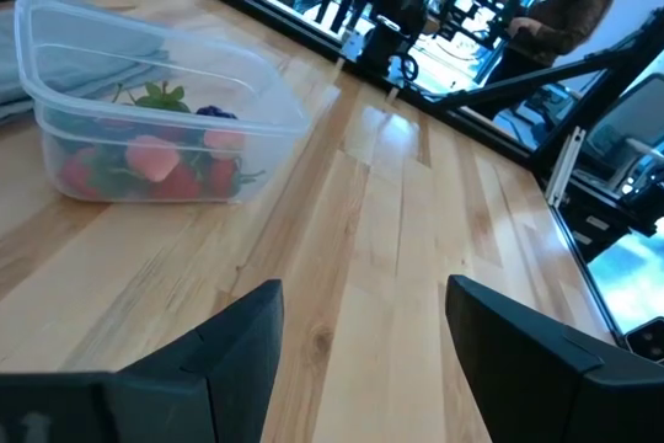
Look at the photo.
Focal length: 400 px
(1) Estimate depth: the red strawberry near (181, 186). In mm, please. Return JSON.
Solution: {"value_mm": 275}
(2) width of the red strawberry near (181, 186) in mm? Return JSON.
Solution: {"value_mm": 27}
